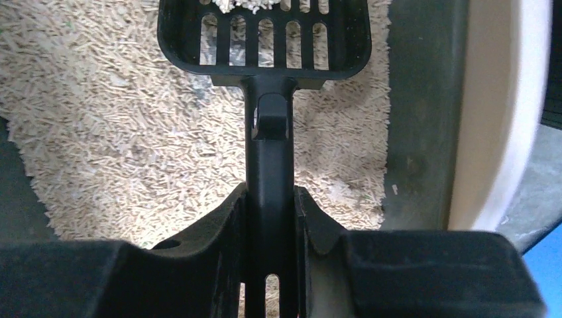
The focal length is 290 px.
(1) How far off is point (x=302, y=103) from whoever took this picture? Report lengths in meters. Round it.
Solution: 0.19 m
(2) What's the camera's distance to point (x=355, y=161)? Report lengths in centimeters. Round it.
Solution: 21 cm
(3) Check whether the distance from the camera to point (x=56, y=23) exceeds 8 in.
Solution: no
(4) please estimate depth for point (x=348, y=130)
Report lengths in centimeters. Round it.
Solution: 20 cm
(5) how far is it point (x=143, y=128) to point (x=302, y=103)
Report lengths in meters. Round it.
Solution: 0.10 m
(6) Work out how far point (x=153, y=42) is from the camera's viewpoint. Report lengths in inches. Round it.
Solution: 6 in
